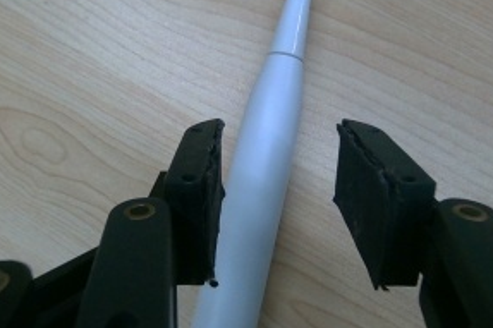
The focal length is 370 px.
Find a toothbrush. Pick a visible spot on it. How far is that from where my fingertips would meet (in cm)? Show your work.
Where the fingertips would meet: at (277, 146), depth ≈ 11.2 cm
Toothbrush: at (229, 303), depth ≈ 13.8 cm
Forward = object depth - fingertip depth = 13.8 - 11.2 = 2.6 cm
Right of the fingertips ≈ -1.6 cm
Down from the fingertips ≈ 6.0 cm
Total distance = √(forward² + right² + down²) = √(2.6² + (-1.6)² + 6.0²) = 6.7 cm
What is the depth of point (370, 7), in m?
0.176
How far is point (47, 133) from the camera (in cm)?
17.5
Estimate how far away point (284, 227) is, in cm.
16.2
